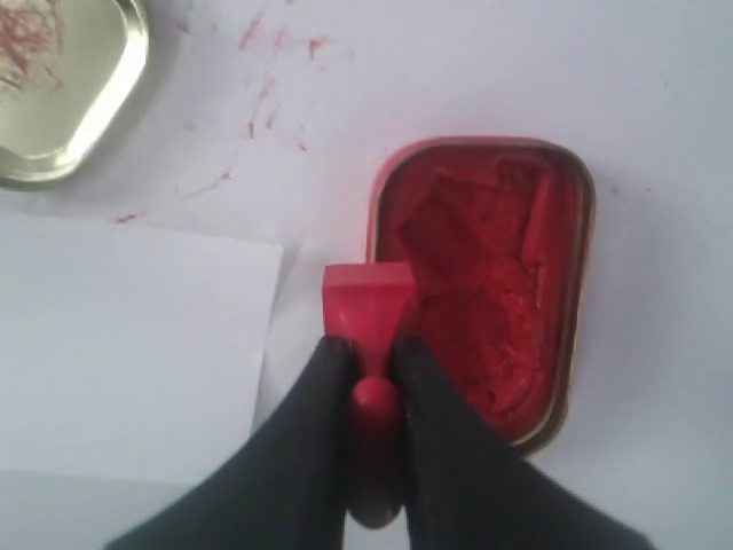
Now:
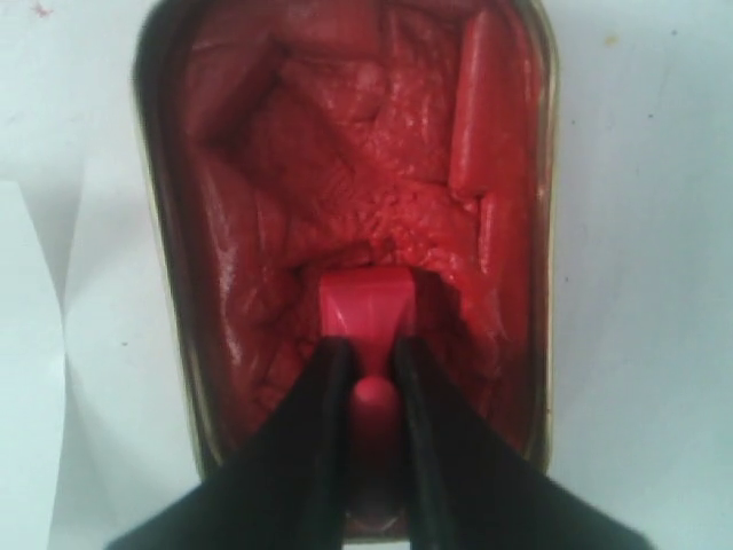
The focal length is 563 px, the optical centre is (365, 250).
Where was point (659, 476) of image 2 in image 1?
[614, 452]
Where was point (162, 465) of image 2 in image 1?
hidden
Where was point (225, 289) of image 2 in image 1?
hidden
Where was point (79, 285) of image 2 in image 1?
[284, 305]
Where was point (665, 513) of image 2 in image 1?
[616, 477]
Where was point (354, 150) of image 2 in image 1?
[470, 241]
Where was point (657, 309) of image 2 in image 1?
[624, 348]
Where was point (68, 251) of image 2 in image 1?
[282, 284]
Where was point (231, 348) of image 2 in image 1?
hidden
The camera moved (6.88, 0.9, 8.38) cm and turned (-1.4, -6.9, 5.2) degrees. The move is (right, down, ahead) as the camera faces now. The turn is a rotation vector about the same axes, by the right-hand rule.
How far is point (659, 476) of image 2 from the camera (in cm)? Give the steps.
Match in image 1: (614, 452)
Lens distortion: small
With the camera's turn undone = (614, 452) rotated by (1.4, 6.9, -5.2) degrees = (716, 422)
Disparity in x = 716 − 659 = 57 px
Pixels from centre = 716 − 365 = 351 px
Depth = (focal length × move right − pixels from centre × move ahead) ÷ disparity = (563 × 6.88 − 351 × 8.38) ÷ 57 = (3873.44 − 2941.38) ÷ 57 = 932.06 ÷ 57 = 16.4 cm
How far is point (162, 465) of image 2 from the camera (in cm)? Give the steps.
Match in image 1: hidden, so can't triangulate
Estimated depth ≈ 15.7 cm
